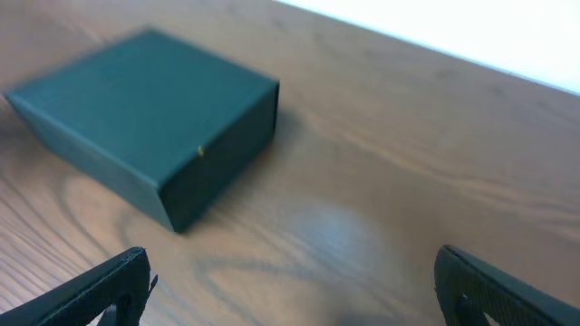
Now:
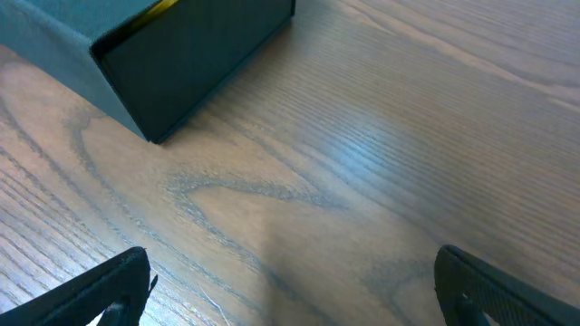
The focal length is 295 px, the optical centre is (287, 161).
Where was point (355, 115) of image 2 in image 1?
[321, 207]
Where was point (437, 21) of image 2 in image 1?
[378, 132]
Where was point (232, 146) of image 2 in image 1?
[234, 234]
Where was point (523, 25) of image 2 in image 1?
[438, 134]
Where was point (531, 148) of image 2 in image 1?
[444, 227]
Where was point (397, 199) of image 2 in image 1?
[351, 270]
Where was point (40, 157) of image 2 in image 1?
[95, 247]
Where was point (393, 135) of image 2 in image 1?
[348, 221]
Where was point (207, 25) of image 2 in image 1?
[219, 157]
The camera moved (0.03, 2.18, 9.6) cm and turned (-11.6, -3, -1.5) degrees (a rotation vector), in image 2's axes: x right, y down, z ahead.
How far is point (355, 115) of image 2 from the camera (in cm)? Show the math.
Match in image 1: (321, 207)
Lens distortion: small
Without the rotation = (321, 207) rotated by (11.6, 3, 1.5) degrees = (336, 148)
Disparity in y = 148 - 115 = 33 px
Pixels from centre = 148 - 161 = -13 px
Depth = (focal length * move down - pixels from centre * move ahead) / disparity = (295 * 2.18 - (-13) * 9.6) / 33 = (643.1 - (-124.8)) / 33 = 767.9 / 33 = 23.3 cm
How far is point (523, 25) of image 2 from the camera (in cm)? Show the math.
Match in image 1: (438, 134)
Lens distortion: small
Without the rotation = (438, 134) rotated by (11.6, 3, 1.5) degrees = (466, 75)
Disparity in x = 466 - 523 = -57 px
Pixels from centre = 466 - 287 = 179 px
Depth = (focal length * move right - pixels from centre * move ahead) / disparity = (295 * 0.03 - 179 * 9.6) / (-57) = (8.85 - 1718.4) / (-57) = -1709.55 / (-57) = 30.0 cm
